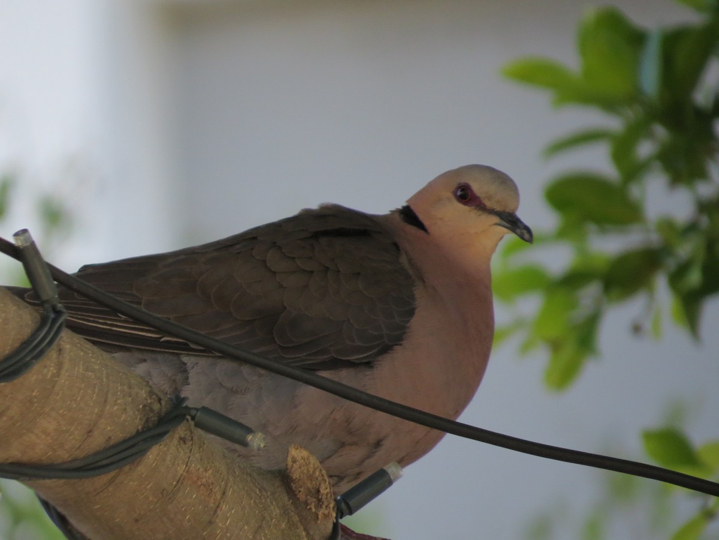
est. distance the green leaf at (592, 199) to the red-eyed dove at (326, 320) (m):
0.16
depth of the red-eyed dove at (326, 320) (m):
0.71
